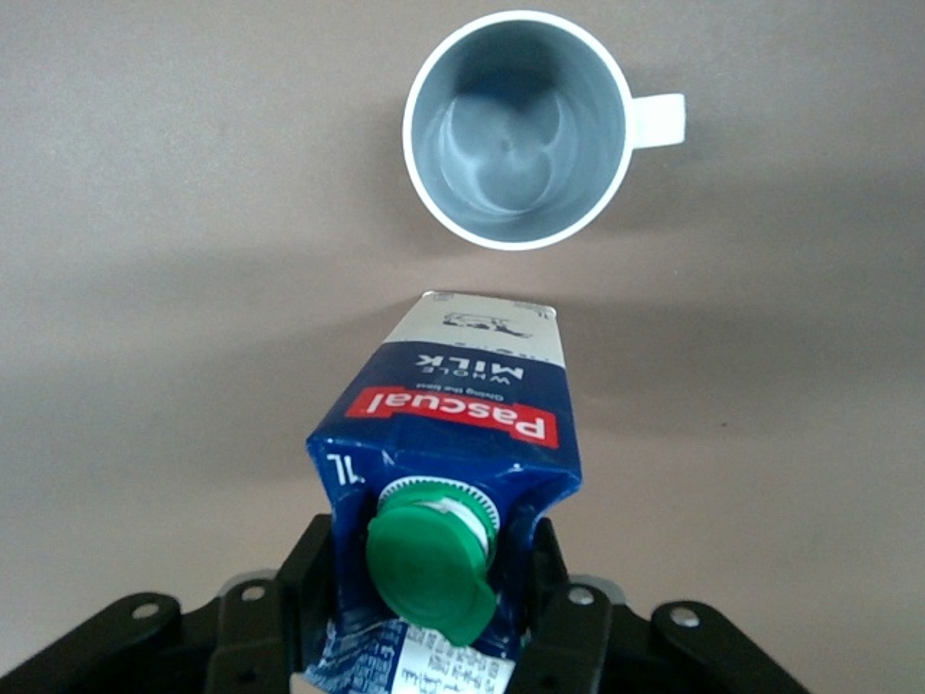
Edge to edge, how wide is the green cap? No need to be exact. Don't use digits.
twenty-nine millimetres
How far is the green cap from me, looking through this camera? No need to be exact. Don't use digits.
one hundred twenty-seven millimetres
